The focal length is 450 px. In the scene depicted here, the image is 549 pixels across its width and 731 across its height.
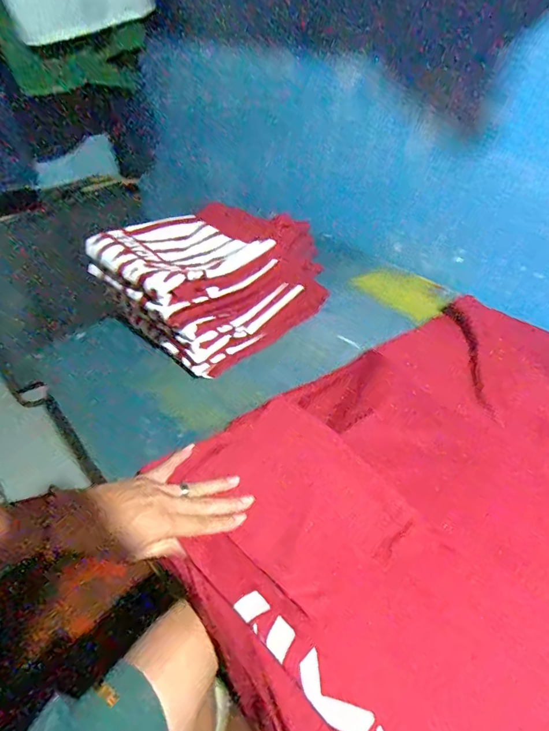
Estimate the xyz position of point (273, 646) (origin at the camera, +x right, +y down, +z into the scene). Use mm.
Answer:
(-1, 259, 411)

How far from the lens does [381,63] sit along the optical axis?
2.248 ft

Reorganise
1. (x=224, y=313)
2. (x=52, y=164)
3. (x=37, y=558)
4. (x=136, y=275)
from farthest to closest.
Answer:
1. (x=224, y=313)
2. (x=136, y=275)
3. (x=52, y=164)
4. (x=37, y=558)

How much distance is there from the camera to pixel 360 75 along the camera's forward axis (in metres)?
0.703

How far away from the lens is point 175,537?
1.522 ft

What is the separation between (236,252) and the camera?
0.649 meters

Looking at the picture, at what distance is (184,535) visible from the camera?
0.468 m

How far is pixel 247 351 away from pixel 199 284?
0.523ft

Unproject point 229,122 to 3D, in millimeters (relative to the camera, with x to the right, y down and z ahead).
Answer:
(-70, -376, 690)

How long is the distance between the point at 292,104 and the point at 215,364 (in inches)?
17.59

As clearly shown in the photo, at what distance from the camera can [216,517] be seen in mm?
491

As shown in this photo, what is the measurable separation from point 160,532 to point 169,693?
260 mm

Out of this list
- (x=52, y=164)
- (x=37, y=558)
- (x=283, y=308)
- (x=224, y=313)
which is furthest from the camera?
(x=283, y=308)

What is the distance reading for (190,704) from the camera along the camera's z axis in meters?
0.564

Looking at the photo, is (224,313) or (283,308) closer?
(224,313)

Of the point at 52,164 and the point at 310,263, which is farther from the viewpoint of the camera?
the point at 310,263

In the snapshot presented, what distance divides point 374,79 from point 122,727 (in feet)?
3.139

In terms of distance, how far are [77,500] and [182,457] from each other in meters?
0.142

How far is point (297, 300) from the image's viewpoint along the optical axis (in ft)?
2.441

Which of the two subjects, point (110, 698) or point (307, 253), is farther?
point (307, 253)

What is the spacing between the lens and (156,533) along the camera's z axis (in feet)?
1.482

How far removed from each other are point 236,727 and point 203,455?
0.743 meters

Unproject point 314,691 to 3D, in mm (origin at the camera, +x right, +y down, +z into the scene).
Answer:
(34, 279, 381)
